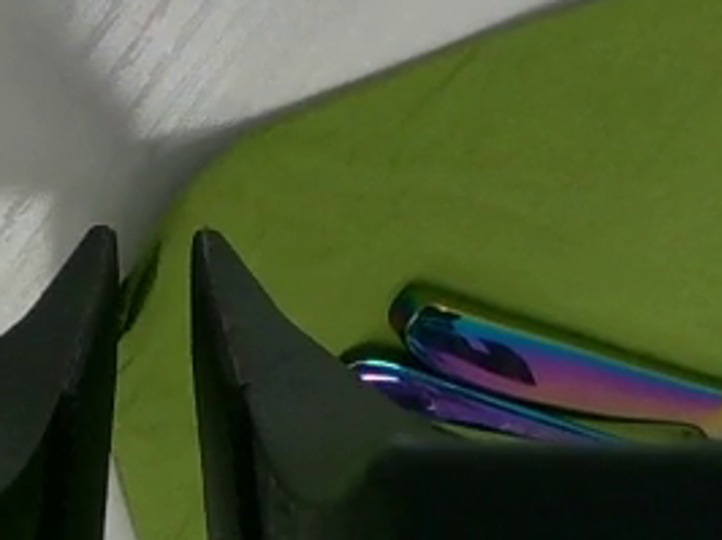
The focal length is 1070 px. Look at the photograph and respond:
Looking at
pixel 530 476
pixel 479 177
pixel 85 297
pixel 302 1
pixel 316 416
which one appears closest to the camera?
pixel 530 476

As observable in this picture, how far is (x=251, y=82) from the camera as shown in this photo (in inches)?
6.23

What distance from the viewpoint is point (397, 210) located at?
0.186m

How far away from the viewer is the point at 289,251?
179 millimetres

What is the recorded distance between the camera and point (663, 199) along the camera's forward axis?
21.8 cm

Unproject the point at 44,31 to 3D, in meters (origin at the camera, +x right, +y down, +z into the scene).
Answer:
(-0.043, -0.032, 0.138)

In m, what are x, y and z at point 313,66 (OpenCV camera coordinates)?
(-0.007, -0.031, 0.162)

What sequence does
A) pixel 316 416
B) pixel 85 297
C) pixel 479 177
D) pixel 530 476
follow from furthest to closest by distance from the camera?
1. pixel 479 177
2. pixel 85 297
3. pixel 316 416
4. pixel 530 476

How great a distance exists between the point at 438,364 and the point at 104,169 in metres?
0.078

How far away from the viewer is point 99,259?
0.446ft

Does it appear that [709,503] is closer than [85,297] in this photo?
Yes

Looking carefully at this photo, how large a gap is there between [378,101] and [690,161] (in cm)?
7.4

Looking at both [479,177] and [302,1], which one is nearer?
[302,1]

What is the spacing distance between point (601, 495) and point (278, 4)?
4.99 inches

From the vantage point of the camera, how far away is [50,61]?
0.462 ft

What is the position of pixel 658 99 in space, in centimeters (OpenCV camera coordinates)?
(5.2, -3.1, 20.0)

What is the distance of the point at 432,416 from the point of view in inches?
8.43

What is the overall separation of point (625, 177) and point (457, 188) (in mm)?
38

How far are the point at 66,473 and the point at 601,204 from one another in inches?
5.88

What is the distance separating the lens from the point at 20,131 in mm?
145

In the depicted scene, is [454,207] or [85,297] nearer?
[85,297]

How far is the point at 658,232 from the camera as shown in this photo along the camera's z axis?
22.2 cm

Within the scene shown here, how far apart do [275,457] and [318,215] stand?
10.3 cm
